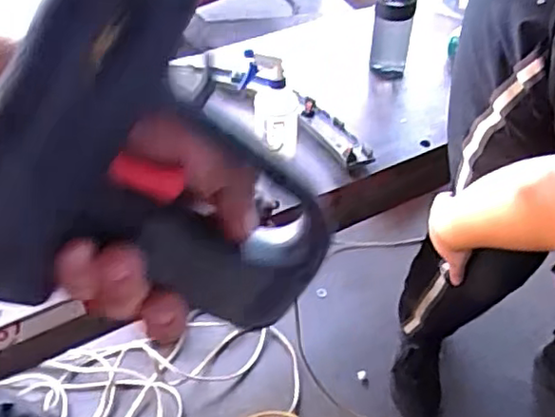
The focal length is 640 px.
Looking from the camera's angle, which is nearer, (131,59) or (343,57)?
(131,59)

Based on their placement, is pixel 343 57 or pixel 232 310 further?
pixel 343 57

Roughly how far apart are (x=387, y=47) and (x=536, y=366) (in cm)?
79.1

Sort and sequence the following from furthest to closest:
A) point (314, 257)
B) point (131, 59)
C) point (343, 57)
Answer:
point (343, 57)
point (314, 257)
point (131, 59)

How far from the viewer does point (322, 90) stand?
5.426ft

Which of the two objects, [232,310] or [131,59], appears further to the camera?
[232,310]

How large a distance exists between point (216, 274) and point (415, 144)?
91.7cm

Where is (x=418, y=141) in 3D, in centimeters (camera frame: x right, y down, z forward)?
(26.2, -12.5, 117.4)

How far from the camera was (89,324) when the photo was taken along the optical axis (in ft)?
3.29

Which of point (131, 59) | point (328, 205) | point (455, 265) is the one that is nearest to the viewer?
point (131, 59)

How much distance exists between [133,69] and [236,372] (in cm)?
127.3

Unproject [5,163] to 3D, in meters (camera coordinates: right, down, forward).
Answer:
(-0.106, -0.018, 0.254)

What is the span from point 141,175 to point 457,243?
0.72 meters

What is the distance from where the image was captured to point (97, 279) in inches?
10.75

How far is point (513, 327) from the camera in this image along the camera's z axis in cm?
148.2

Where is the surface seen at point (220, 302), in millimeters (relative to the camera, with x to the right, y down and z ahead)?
(-28, 47, 323)

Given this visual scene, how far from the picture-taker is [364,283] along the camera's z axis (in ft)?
5.25

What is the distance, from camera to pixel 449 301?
1118 millimetres

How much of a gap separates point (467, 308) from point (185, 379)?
24.72 inches

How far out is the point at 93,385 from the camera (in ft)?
4.59

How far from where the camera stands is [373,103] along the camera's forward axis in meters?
1.34

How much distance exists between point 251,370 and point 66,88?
1267 mm

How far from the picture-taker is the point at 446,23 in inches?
62.09
